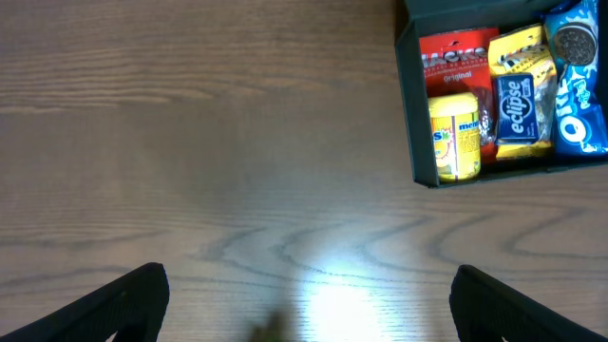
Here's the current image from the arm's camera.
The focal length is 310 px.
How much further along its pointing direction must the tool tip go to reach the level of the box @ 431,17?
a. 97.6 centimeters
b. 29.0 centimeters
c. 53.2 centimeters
b
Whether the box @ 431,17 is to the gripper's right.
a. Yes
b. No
a
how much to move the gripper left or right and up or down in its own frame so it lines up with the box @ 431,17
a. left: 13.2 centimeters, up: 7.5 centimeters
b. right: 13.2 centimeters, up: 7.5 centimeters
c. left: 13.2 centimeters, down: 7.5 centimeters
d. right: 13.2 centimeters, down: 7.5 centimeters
b
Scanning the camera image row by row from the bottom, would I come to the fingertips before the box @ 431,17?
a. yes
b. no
a
